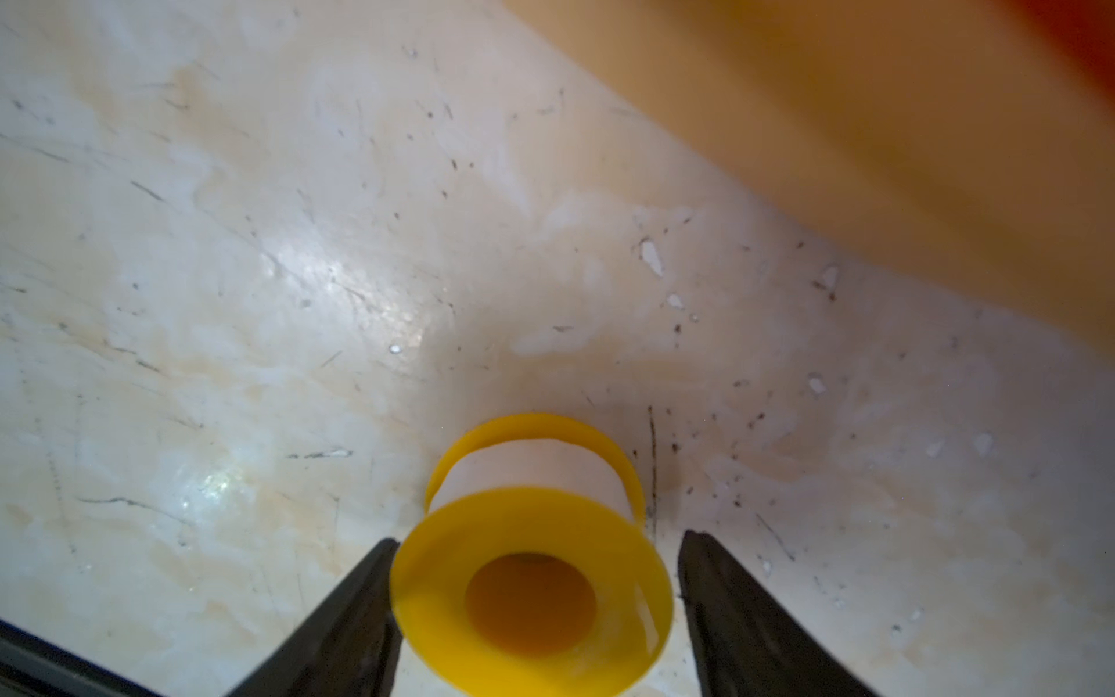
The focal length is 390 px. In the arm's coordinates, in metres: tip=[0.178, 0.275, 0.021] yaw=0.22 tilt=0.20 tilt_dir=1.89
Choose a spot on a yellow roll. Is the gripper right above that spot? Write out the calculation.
Yellow roll: at (547, 637)
Where the gripper would land: (547, 559)
Error right in the image ≈ 0.000 m
Error up in the image ≈ -0.006 m
Image right, in the arm's axes = (cos(yaw), sin(yaw)) = (cos(0.22), sin(0.22)) = (0.976, 0.218)
Image up, in the arm's axes = (-sin(yaw), cos(yaw)) = (-0.218, 0.976)
Move = error right × image right + error up × image up = 0.000 × (0.976, 0.218) + (-0.006) × (-0.218, 0.976) = (0.001, -0.006) m
Goal = tip + move = (0.178, 0.275) + (0.001, -0.006) = (0.179, 0.269) m
Distance to move = √(0.001² + (-0.006)²) = 0.006 m
Lined up (within 0.02 m)? 0.006 < 0.02, so yes
